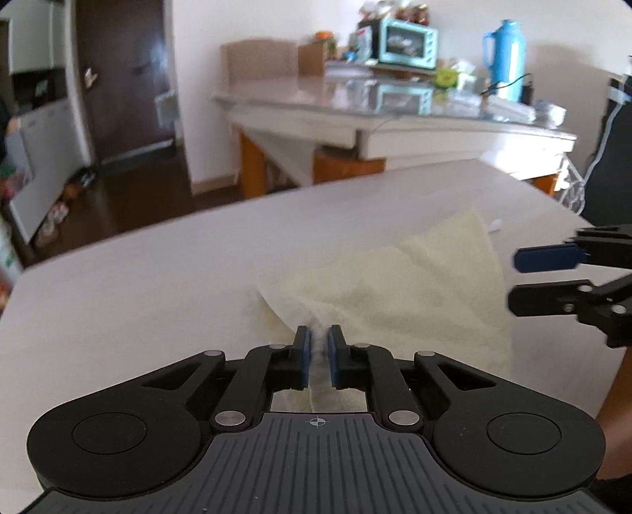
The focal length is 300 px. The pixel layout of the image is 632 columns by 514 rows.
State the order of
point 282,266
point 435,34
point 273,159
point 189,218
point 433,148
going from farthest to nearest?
point 435,34 → point 273,159 → point 433,148 → point 189,218 → point 282,266

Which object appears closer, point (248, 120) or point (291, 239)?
point (291, 239)

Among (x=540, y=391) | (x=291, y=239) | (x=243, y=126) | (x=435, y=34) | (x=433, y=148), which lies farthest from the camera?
(x=435, y=34)

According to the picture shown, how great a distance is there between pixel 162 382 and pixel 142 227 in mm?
1727

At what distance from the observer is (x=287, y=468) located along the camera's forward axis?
44 millimetres

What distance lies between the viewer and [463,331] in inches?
7.29

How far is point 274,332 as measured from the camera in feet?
0.643

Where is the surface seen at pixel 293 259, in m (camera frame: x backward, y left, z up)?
(-0.259, 0.020, 0.001)

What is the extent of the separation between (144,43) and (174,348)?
10.871ft

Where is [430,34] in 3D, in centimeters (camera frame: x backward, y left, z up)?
(-136.0, -72.5, 144.2)

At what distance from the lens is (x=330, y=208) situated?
332mm

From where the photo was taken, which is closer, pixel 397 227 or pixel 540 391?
pixel 540 391

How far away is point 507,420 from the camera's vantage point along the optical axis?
0.050 m

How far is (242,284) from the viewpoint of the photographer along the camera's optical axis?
0.234m

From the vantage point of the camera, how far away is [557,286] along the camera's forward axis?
115mm

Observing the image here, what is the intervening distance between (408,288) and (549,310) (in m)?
0.114

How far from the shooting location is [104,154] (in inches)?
96.48

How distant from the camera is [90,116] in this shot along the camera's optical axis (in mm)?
2145

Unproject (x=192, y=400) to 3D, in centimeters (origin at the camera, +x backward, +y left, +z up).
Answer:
(-6.6, 3.2, -3.6)

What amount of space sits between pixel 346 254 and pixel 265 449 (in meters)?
0.218

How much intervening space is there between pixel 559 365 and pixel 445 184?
0.306m

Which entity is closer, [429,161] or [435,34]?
[429,161]

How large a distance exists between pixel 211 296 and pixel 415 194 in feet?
0.920
